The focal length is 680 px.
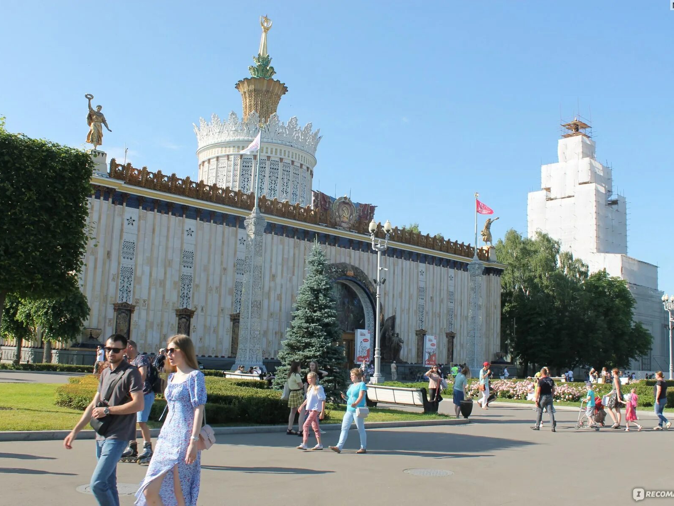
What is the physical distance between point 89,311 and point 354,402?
23.3 metres

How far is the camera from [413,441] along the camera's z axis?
14533 mm

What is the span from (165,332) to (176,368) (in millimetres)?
31838

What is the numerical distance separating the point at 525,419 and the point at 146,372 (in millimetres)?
14942

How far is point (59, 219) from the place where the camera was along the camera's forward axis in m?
17.3

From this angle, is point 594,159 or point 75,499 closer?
point 75,499

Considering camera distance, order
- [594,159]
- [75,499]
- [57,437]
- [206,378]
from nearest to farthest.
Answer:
[75,499]
[57,437]
[206,378]
[594,159]

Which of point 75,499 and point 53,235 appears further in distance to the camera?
point 53,235

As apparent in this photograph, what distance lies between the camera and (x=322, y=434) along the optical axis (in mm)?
15437

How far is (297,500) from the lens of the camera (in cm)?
808

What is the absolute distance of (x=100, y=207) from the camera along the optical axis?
35.1m

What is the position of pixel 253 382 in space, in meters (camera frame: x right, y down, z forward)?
(-2.76, 4.28, 22.54)

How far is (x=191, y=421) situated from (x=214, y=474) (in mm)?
3883

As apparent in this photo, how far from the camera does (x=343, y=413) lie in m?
18.9

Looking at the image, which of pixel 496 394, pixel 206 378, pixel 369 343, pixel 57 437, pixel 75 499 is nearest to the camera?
pixel 75 499

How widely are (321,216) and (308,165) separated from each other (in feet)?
21.2

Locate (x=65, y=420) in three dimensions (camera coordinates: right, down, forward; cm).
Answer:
(-541, 333, 1356)

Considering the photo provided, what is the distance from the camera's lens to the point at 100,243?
3464 cm

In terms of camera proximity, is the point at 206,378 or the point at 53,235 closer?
the point at 53,235

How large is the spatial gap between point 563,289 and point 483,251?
7852mm

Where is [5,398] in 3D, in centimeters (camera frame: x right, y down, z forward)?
(-849, 372, 1744)

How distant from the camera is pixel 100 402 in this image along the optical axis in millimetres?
6419

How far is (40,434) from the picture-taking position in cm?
1199
